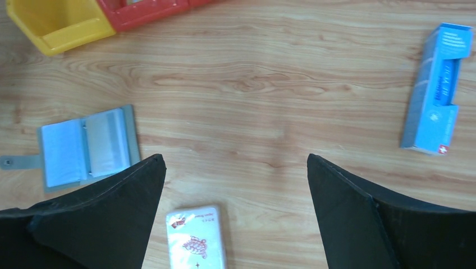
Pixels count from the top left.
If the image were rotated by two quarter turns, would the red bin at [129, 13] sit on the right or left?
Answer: right
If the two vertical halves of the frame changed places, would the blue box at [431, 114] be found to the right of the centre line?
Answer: no
